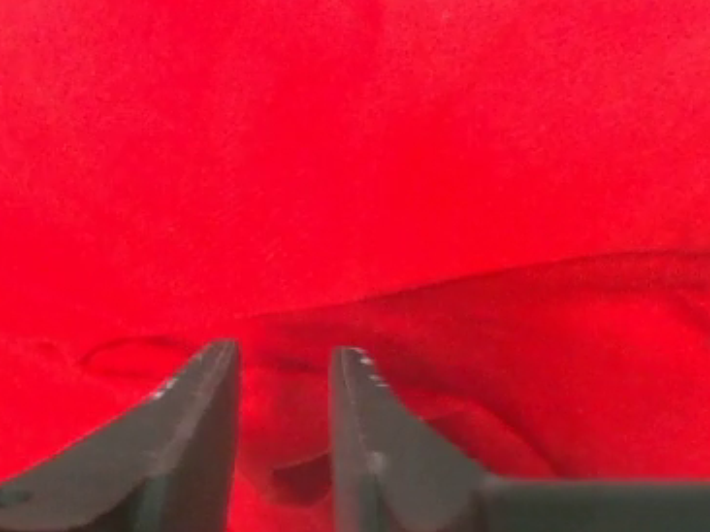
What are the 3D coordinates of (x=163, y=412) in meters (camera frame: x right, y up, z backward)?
(-0.027, -0.021, -0.106)

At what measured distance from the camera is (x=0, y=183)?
0.181 meters

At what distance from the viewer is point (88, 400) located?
0.672 feet

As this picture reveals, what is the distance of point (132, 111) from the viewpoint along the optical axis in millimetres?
172

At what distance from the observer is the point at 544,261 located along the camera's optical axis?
6.08 inches

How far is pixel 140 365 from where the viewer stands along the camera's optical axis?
187mm

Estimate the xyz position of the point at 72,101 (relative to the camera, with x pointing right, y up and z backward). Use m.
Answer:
(-0.066, 0.038, -0.175)

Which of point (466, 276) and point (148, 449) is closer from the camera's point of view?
point (148, 449)

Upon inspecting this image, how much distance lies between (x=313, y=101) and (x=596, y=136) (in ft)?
0.191

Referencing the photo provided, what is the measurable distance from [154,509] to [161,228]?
3.94 inches

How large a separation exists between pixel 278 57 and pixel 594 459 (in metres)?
0.113

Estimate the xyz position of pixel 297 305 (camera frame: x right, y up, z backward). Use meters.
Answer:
(-0.013, -0.009, -0.168)

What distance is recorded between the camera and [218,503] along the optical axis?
128mm

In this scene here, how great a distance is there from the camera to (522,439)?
17.4 cm

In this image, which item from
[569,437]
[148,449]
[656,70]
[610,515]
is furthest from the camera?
[569,437]

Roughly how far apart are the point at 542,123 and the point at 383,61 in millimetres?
35

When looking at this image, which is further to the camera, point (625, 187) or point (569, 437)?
point (569, 437)

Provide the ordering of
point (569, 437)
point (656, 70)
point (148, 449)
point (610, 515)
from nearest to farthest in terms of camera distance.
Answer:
1. point (610, 515)
2. point (148, 449)
3. point (656, 70)
4. point (569, 437)

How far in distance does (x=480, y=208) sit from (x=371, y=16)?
0.047 meters

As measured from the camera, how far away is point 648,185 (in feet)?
0.475

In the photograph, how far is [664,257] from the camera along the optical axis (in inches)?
5.86

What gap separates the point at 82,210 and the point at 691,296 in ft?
0.440
